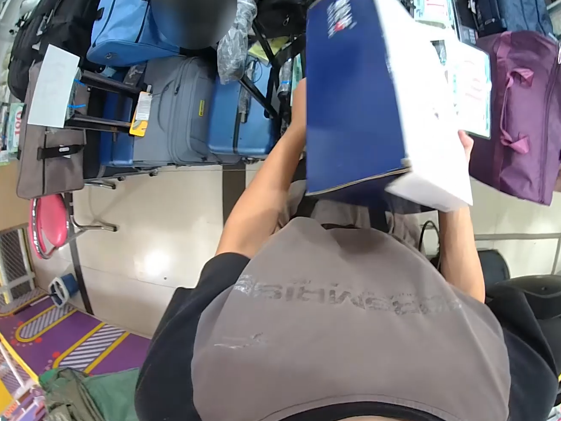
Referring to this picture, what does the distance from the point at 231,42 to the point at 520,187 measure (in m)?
0.801

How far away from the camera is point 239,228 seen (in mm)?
377

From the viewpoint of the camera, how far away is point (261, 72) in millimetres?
794

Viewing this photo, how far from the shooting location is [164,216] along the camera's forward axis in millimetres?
1850

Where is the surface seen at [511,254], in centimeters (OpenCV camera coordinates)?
(189.5, 38.3, 153.0)

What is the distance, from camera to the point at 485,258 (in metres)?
1.386

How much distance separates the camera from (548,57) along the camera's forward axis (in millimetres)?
340

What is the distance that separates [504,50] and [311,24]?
2.068 ft

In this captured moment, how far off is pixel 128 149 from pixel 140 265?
4.667 ft

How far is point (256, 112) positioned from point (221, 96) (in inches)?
6.05

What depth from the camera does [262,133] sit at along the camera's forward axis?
83.2 cm

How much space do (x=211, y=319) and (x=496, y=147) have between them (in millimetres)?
793

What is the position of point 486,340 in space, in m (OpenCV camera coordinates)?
(0.193, 0.130, 0.173)

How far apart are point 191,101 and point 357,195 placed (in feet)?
2.405

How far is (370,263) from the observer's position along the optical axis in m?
0.292

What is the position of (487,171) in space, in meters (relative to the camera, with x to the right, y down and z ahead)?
(0.603, -0.118, 0.593)

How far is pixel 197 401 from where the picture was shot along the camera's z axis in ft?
0.469

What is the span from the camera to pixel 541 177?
0.461 meters
